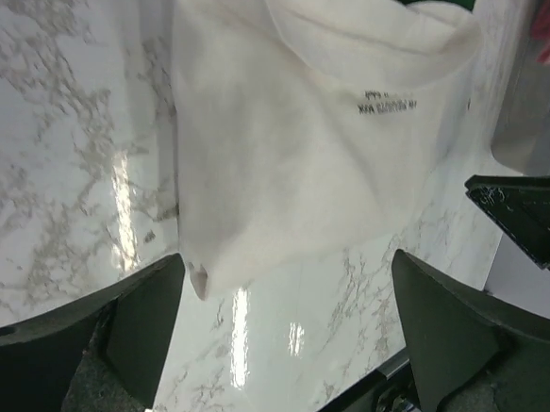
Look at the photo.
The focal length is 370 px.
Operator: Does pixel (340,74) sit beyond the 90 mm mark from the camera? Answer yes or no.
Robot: yes
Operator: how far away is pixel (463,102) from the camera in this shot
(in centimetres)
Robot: It's roughly 40.0 cm from the lens.
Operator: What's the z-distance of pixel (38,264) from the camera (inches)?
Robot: It's 7.4 in away.
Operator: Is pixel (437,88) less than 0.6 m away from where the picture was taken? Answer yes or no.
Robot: yes
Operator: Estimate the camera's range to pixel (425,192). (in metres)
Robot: Estimated at 0.417 m.
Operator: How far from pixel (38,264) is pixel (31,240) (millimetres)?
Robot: Around 14 mm.
